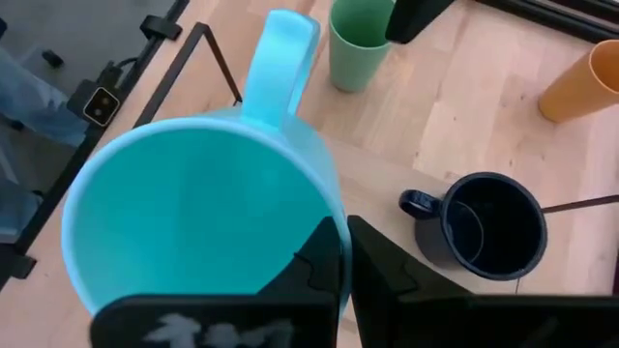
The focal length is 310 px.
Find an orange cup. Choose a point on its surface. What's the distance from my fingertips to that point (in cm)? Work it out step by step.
Where the fingertips would meet: at (341, 228), depth: about 10.9 cm
Orange cup: at (583, 92), depth: about 40.0 cm
Ahead = object depth - fingertip depth = 40.0 - 10.9 = 29.1 cm
Right of the fingertips: about 34.3 cm
Down from the fingertips: about -12.6 cm
Straight-line distance = sqrt(ahead^2 + right^2 + down^2) = sqrt(29.1^2 + 34.3^2 + (-12.6)^2) = 46.7 cm
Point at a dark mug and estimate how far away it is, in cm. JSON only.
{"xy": [480, 227], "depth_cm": 37.8}
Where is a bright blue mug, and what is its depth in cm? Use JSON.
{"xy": [205, 194], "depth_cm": 13.6}
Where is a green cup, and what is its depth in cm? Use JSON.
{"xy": [353, 19], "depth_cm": 40.1}
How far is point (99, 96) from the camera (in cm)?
40.4
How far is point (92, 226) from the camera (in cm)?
9.4
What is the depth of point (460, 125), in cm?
46.3
